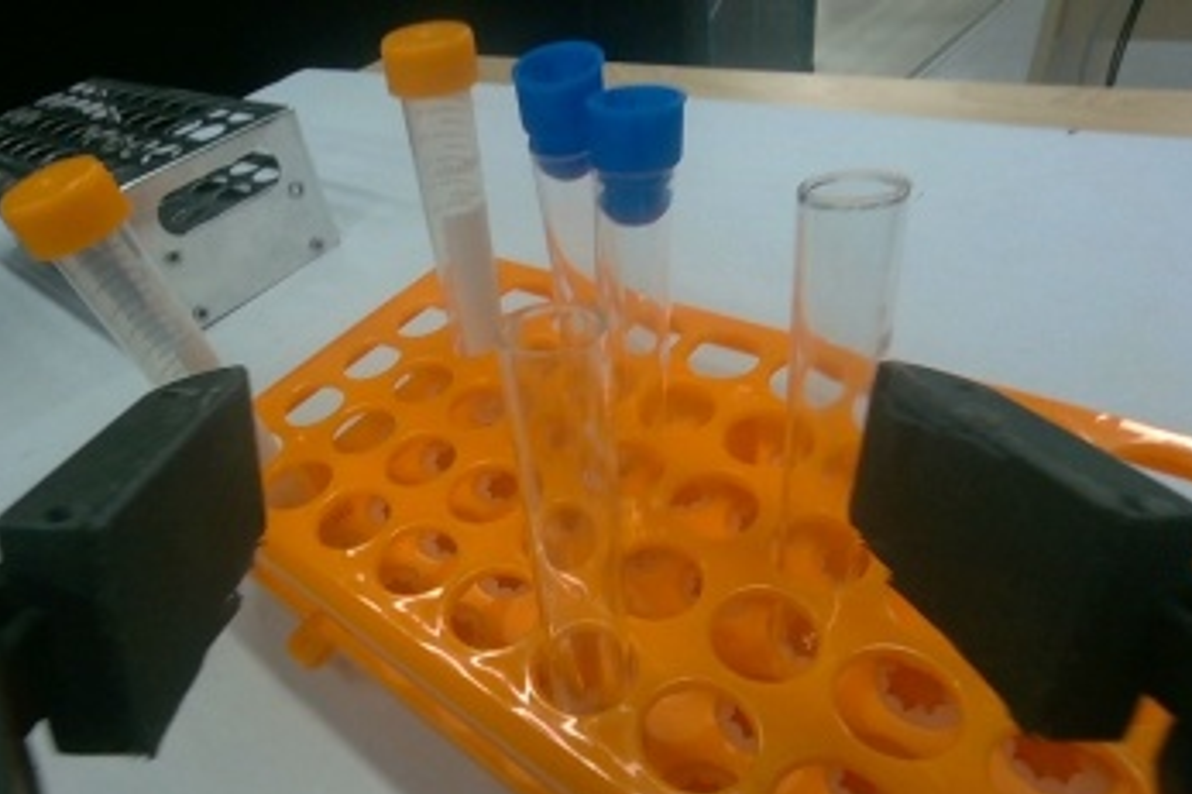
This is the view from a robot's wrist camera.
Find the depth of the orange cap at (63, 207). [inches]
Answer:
Depth: 5.4 inches.
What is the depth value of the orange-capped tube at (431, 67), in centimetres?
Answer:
The depth is 16.2 centimetres.
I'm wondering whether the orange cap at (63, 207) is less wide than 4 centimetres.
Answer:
yes
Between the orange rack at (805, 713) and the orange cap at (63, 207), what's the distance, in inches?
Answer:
approx 6.2 inches
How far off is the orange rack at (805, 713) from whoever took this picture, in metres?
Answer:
Roughly 0.119 metres from the viewpoint.
